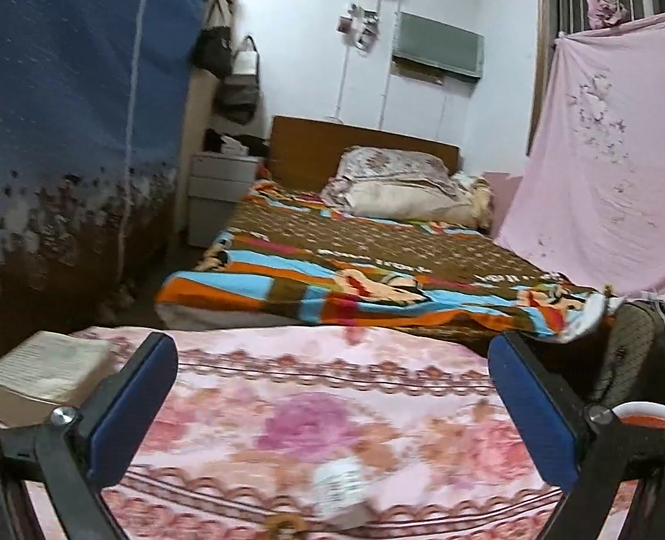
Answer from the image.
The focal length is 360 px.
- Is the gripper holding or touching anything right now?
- No, its jaws are open and empty.
- Next, the distance between the spot at <394, 390> and the point at <170, 413>. Answer in a sentence.
- It comes to 19.3 cm.
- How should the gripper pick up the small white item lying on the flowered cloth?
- Pinch it gently by its sides, without snagging the cloth.
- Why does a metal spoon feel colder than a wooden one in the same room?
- Metal conducts heat away from your hand faster than wood does.
- Compare the spot at <394, 390> with the spot at <45, 372>: which one is closer to the camera? Tell me briefly.
- The spot at <45, 372>.
- Depth estimate for the point at <416, 404>, please. Tell me briefly.
- Around 30.1 cm.
- distance camera the small white crumpled scrap at <339, 494>
Tell me briefly.
- 19.6 cm or so.
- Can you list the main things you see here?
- Bed, pillows, patterned blanket, drawers, hanging bags, pink curtain, blue hanging cloth, flowered cloth
